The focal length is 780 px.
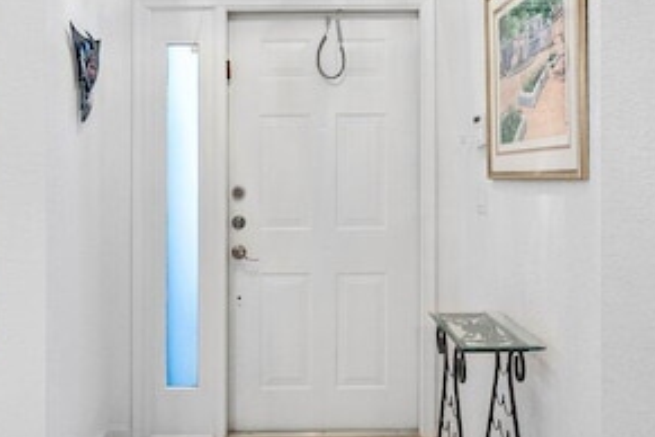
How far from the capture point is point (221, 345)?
371 cm

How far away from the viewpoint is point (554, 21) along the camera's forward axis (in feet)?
7.45

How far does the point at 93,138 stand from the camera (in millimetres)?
3449

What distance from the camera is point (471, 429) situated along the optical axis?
11.2ft

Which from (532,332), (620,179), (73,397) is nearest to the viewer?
(620,179)

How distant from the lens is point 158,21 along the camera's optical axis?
12.1 feet

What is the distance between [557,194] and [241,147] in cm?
184

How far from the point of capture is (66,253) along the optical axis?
308 centimetres

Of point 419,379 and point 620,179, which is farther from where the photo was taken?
point 419,379

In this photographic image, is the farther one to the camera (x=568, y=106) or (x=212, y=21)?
(x=212, y=21)

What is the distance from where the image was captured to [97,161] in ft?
11.5

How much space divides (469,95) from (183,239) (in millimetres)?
1509

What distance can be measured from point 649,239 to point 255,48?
92.8 inches

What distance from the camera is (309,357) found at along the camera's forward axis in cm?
379

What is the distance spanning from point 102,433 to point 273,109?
171cm

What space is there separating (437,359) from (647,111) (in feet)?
6.78

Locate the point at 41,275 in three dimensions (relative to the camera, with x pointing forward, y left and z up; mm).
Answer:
(2841, 1039, -207)

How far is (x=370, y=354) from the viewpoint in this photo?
3.79 m

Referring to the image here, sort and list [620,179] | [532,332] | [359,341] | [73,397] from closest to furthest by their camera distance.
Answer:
1. [620,179]
2. [532,332]
3. [73,397]
4. [359,341]

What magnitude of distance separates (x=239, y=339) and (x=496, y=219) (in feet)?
4.76

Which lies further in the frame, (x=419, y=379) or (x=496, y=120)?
(x=419, y=379)

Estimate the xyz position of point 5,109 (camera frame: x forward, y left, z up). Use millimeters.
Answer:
(2806, 1162, 395)

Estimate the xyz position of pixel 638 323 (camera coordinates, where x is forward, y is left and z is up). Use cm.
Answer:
(190, -76, -25)
